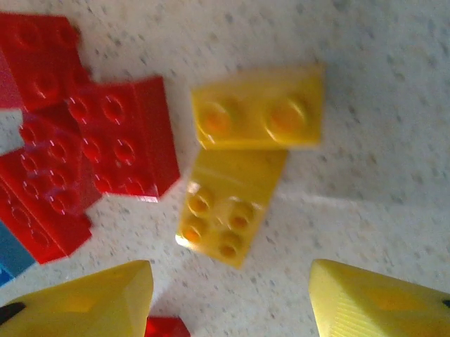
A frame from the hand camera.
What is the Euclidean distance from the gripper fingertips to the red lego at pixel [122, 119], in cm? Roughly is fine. about 7 cm
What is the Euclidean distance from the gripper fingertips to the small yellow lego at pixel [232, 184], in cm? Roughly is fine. about 3 cm
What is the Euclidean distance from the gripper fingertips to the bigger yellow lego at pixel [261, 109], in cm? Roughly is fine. about 6 cm
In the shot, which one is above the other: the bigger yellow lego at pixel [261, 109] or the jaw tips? the bigger yellow lego at pixel [261, 109]
